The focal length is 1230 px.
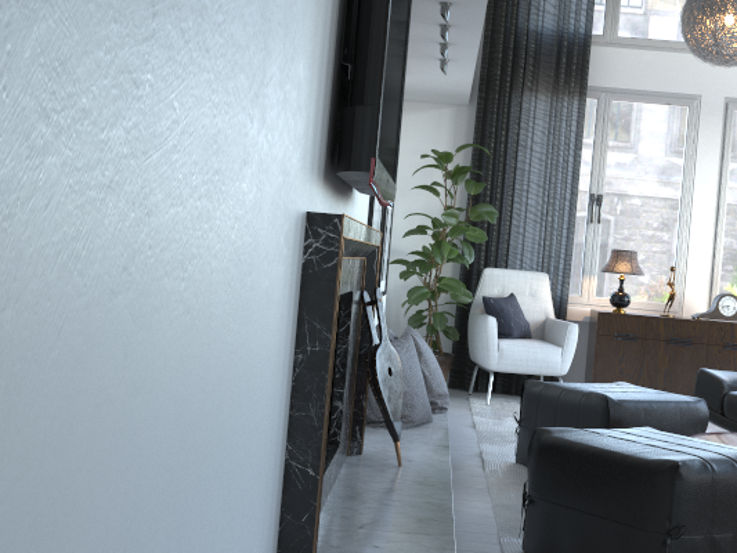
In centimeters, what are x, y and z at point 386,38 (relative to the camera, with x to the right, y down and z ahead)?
(4, -55, 282)

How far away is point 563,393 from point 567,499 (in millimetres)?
1539

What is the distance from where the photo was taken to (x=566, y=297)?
7.99 metres

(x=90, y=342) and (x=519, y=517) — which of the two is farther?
(x=519, y=517)

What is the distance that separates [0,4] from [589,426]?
13.9ft

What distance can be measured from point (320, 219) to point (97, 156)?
157 centimetres

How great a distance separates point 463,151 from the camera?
8151 millimetres

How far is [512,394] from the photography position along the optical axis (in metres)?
8.00

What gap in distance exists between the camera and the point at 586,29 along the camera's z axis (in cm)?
796

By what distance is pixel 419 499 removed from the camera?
3.52 m

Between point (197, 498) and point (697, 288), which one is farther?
point (697, 288)

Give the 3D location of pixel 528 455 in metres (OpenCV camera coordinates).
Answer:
(0.47, 0.53, 3.60)

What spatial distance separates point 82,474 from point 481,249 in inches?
276

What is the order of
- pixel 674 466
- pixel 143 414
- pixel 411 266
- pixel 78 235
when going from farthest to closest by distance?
pixel 411 266 → pixel 674 466 → pixel 143 414 → pixel 78 235

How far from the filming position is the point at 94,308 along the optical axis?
104cm

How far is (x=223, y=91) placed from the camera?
1526mm

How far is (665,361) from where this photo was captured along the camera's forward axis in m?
7.61

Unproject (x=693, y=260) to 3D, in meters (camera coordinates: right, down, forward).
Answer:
(2.16, -0.11, 8.08)

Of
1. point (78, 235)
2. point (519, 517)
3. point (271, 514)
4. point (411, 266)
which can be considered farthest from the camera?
point (411, 266)

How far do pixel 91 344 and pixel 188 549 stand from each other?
1.99 feet

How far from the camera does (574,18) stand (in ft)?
26.3

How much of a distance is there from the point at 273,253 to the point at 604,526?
161cm

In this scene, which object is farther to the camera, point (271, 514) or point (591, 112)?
point (591, 112)
